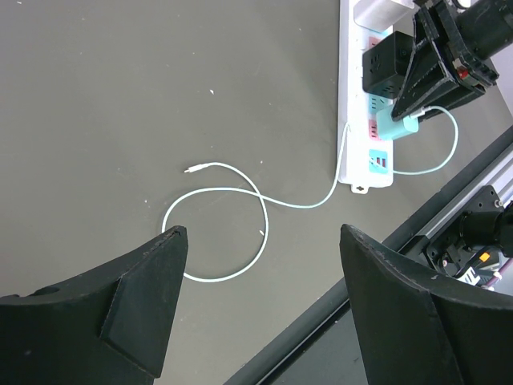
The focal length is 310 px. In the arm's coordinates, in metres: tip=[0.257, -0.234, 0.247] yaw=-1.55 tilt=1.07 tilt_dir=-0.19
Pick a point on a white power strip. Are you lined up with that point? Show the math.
White power strip: at (358, 107)
Going straight down, the gripper lands at: (192, 239)
Error right in the picture ≈ 0.214 m
Error up in the picture ≈ 0.180 m
Picture right, in the arm's axes = (cos(yaw), sin(yaw)) = (cos(-1.55), sin(-1.55)) = (0.021, -1.000)
Picture up, in the arm's axes = (-sin(yaw), cos(yaw)) = (1.000, 0.021)
Move = error right * picture right + error up * picture up = 0.214 * (0.021, -1.000) + 0.180 * (1.000, 0.021) = (0.184, -0.210) m
Target = tip + move = (0.257, -0.234) + (0.184, -0.210) = (0.441, -0.444) m
Distance to move = sqrt(0.184^2 + (-0.210)^2) = 0.279 m
Lined up (within 0.02 m)? 0.279 >= 0.02, so no
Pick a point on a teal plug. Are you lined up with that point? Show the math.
Teal plug: at (390, 130)
Going straight down, the gripper lands at: (192, 239)
Error right in the picture ≈ 0.237 m
Error up in the picture ≈ 0.139 m
Picture right, in the arm's axes = (cos(yaw), sin(yaw)) = (cos(-1.55), sin(-1.55)) = (0.021, -1.000)
Picture up, in the arm's axes = (-sin(yaw), cos(yaw)) = (1.000, 0.021)
Move = error right * picture right + error up * picture up = 0.237 * (0.021, -1.000) + 0.139 * (1.000, 0.021) = (0.144, -0.234) m
Target = tip + move = (0.257, -0.234) + (0.144, -0.234) = (0.401, -0.468) m
Distance to move = sqrt(0.144^2 + (-0.234)^2) = 0.275 m
Lined up (within 0.02 m)? 0.275 >= 0.02, so no
